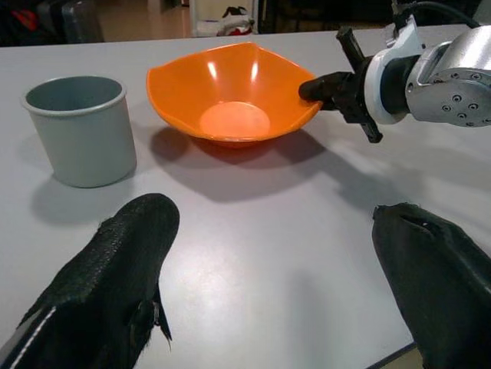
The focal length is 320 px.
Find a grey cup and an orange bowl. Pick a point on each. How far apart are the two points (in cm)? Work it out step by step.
Grey cup: at (80, 126), depth ≈ 24.6 cm
Orange bowl: at (231, 93), depth ≈ 41.8 cm
Gap in the image plane ≈ 13.4 cm
Depth gap = 41.8 - 24.6 = 17.2 cm
Straight-line distance = √(gap in the image plane² + depth gap²) = √(13.4² + 17.2²) = 21.8 cm
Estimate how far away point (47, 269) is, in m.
0.224
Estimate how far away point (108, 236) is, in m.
0.068
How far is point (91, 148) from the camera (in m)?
0.263
